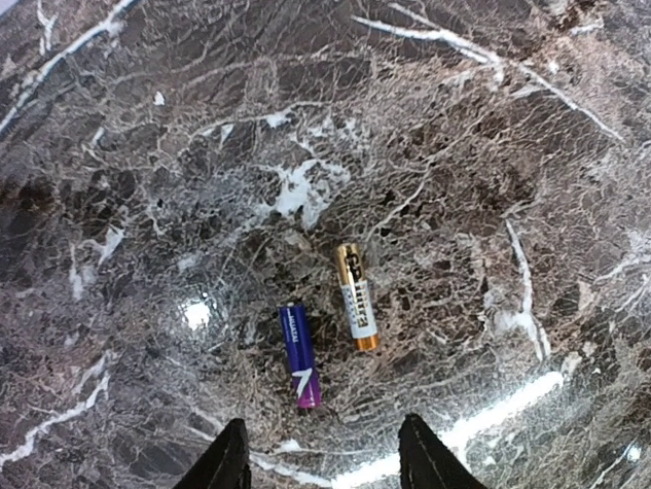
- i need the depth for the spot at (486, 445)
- roughly 0.141 m
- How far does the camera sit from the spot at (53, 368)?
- roughly 0.140 m
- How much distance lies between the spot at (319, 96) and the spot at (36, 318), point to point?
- roughly 0.185 m
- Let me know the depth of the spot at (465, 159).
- roughly 0.148 m
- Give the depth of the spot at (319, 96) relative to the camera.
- roughly 0.149 m
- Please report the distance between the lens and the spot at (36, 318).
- roughly 0.141 m
